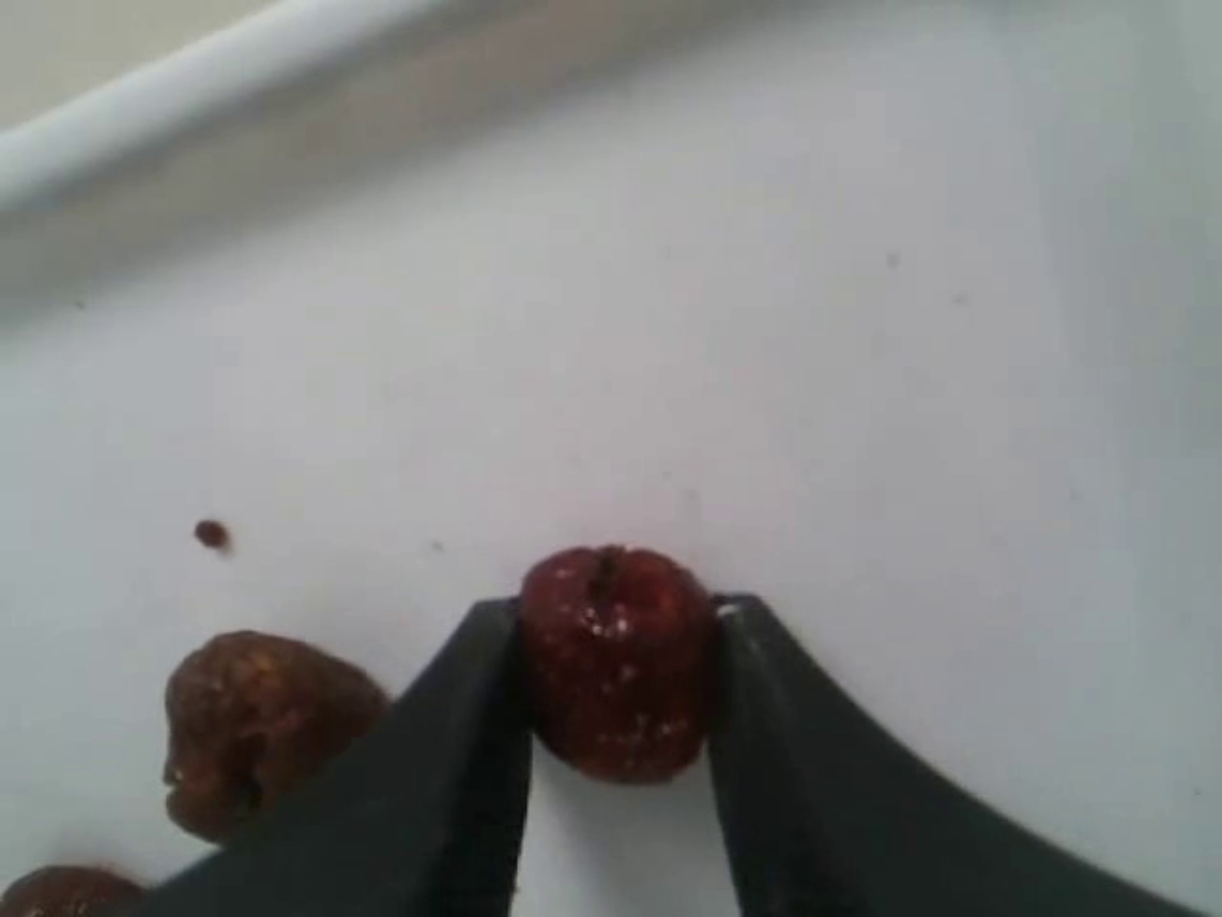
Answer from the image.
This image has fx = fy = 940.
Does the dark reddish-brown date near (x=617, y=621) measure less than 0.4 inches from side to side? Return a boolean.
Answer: False
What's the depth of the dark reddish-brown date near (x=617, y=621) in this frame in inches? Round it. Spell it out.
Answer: Four inches.
